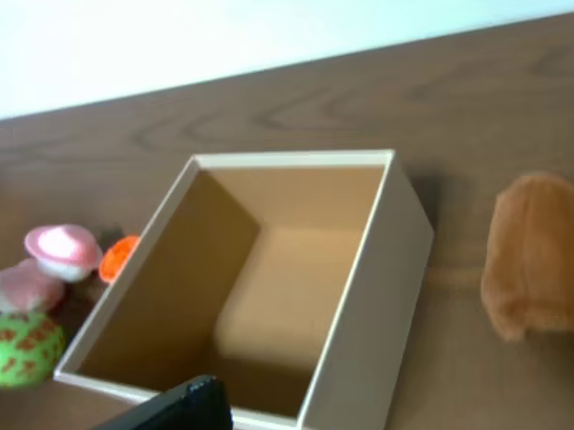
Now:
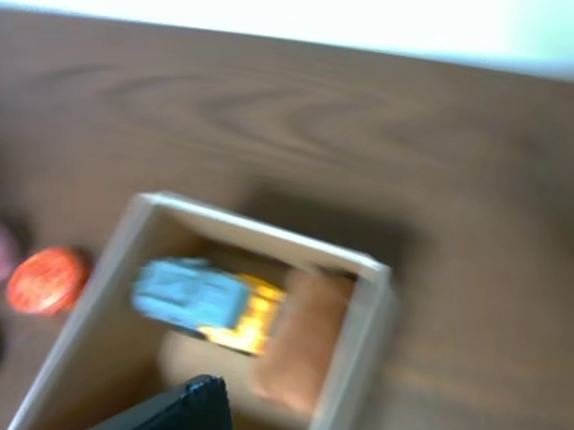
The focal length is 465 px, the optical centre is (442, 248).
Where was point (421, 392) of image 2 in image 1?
[464, 288]
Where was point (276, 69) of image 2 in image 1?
[316, 78]
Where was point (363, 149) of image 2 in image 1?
[391, 111]
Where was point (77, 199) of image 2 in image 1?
[159, 201]
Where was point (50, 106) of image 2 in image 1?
[145, 146]
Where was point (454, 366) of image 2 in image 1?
hidden
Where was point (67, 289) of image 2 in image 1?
hidden
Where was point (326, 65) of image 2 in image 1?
[356, 64]
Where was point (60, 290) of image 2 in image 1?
hidden
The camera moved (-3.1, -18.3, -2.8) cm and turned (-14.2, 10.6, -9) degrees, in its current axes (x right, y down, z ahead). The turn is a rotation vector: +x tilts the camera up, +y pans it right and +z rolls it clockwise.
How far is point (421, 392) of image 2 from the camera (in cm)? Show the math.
In image 1: (464, 288)
Lens distortion: small
Corrected for the turn = (464, 288) rotated by (14.2, -10.6, 9) degrees = (380, 168)
Shift in y = 168 - 392 = -224 px
Pixels from centre = 168 - 248 = -80 px
Depth = (focal length * move down - pixels from centre * move ahead) / shift = (465 * (-18.3) - (-80) * (-2.8)) / (-224) = (-8509.5 - 224) / (-224) = -8733.5 / (-224) = 39.0 cm
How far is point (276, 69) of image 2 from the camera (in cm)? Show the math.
In image 1: (316, 78)
Lens distortion: small
Corrected for the turn = (316, 78) rotated by (14.2, -10.6, 9) degrees = (236, -119)
Shift in y = -119 - 69 = -188 px
Pixels from centre = -119 - 248 = -367 px
Depth = (focal length * move down - pixels from centre * move ahead) / shift = (465 * (-18.3) - (-367) * (-2.8)) / (-188) = (-8509.5 - 1027.6) / (-188) = -9537.1 / (-188) = 50.7 cm
